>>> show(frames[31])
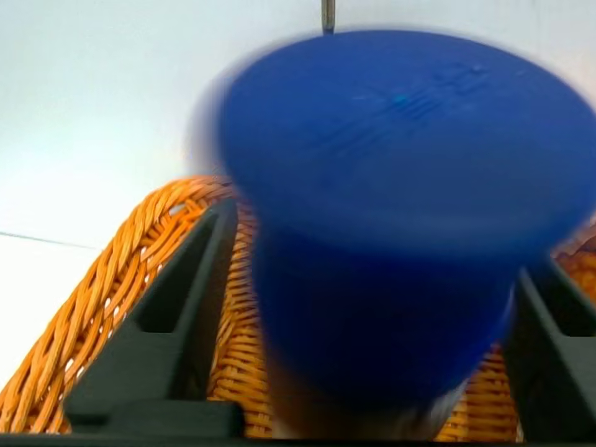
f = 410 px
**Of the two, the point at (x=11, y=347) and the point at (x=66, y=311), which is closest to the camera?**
The point at (x=66, y=311) is in front.

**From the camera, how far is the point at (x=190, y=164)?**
Maybe 21.2 cm.

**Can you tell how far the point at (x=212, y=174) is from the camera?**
20.7 cm, roughly.

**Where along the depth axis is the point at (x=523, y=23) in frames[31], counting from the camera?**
12.7 cm or so.

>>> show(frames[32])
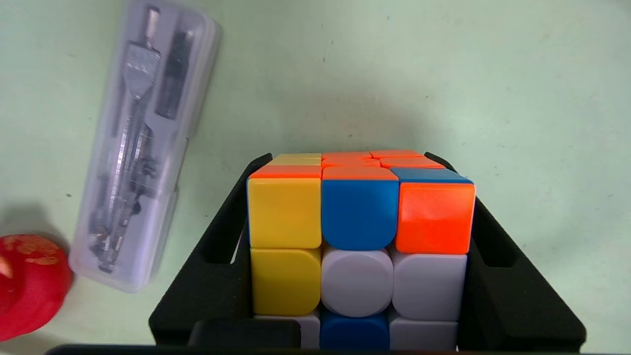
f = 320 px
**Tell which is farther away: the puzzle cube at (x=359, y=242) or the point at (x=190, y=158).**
The point at (x=190, y=158) is further away.

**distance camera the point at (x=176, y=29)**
Close to 13.6 cm.

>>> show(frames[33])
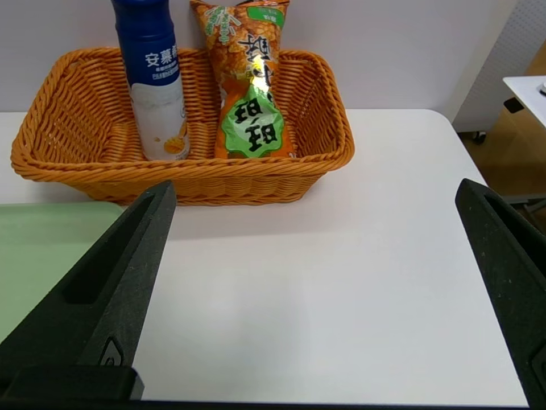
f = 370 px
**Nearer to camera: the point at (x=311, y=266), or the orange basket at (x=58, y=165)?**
Looks like the orange basket at (x=58, y=165).

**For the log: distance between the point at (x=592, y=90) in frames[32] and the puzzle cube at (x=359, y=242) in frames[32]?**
Roughly 12.5 cm in a straight line.

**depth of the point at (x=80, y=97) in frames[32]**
About 14.8 cm from the camera.

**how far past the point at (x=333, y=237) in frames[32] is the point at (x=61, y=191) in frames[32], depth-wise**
Approximately 6.9 cm.

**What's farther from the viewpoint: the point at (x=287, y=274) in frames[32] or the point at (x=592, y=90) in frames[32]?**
The point at (x=592, y=90) in frames[32] is more distant.

